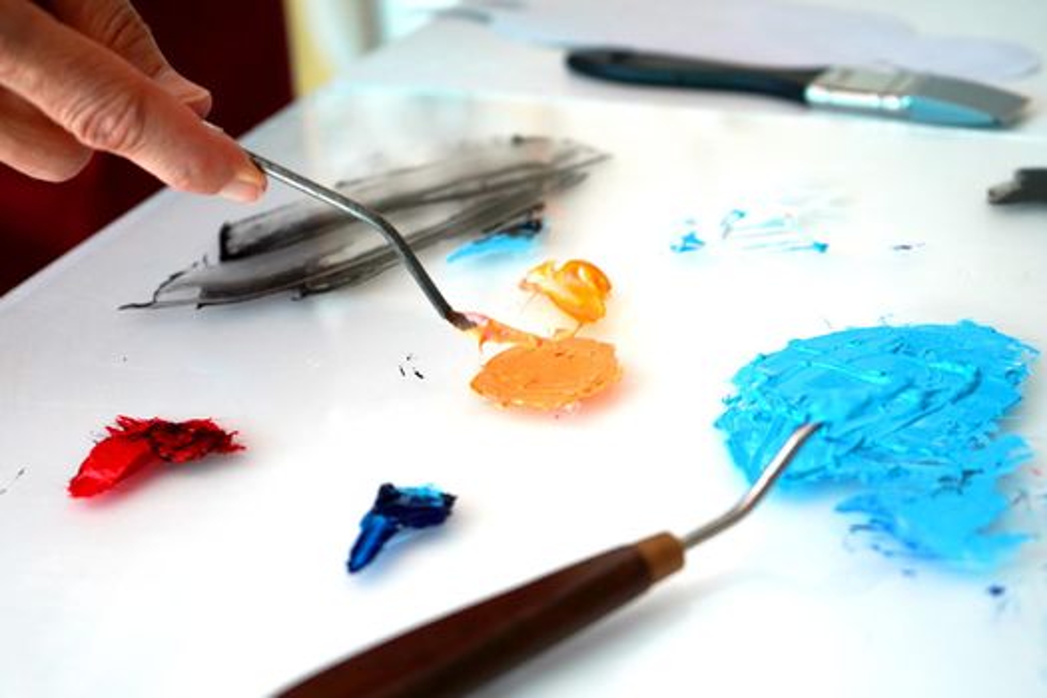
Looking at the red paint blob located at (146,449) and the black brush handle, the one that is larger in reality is the black brush handle.
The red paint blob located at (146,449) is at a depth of 47.2 cm.
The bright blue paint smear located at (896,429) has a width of 7.4 cm.
